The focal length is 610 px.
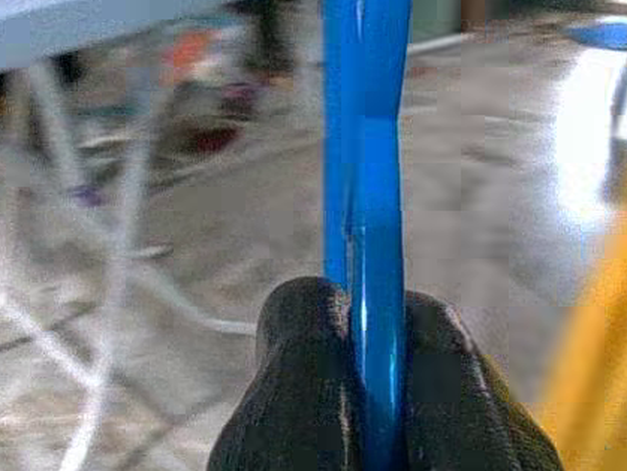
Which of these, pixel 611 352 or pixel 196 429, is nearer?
pixel 611 352

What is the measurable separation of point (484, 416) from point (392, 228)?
2.7 centimetres

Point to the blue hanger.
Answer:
(364, 148)

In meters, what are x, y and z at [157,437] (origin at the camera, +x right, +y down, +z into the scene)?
(-0.258, 0.335, 0.981)

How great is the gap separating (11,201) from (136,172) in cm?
30.1

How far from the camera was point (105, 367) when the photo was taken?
0.879 m

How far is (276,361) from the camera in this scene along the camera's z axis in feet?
0.233

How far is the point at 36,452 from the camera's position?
968mm

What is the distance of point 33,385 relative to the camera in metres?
1.095

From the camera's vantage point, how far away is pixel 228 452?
6.1 centimetres

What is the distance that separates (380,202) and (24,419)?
1.124 meters

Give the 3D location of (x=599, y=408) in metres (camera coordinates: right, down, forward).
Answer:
(0.132, 0.080, 0.271)

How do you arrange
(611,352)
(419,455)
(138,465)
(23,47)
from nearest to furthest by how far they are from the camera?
(419,455) < (611,352) < (23,47) < (138,465)

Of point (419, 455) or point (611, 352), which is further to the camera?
point (611, 352)

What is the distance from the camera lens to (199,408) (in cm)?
102.8

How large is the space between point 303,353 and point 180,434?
992mm

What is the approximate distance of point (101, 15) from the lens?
23.19 inches

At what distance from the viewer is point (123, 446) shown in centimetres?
97.1
